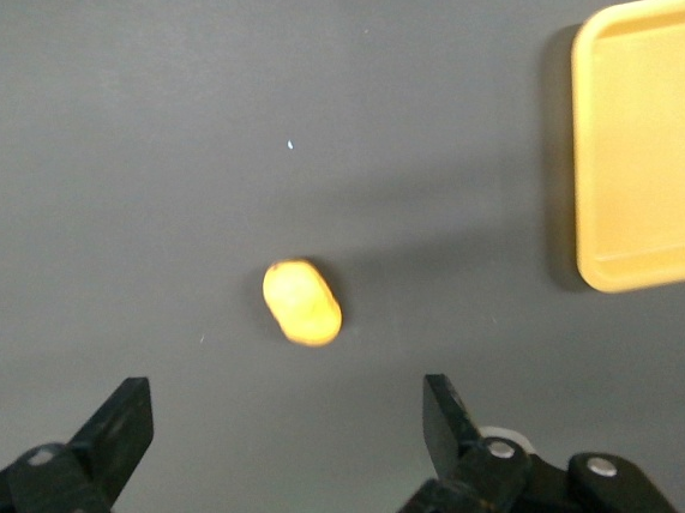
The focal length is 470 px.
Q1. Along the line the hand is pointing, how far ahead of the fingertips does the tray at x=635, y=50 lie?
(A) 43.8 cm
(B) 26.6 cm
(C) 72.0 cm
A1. (B)

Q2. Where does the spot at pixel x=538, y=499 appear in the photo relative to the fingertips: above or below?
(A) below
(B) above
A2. (A)

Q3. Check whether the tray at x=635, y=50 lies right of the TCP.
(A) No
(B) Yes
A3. (B)

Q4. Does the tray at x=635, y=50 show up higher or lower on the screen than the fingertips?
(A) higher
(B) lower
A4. (A)

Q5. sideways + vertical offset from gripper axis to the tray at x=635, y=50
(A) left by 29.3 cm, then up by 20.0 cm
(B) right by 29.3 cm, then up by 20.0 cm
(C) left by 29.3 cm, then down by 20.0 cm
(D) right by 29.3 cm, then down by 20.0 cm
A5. (B)

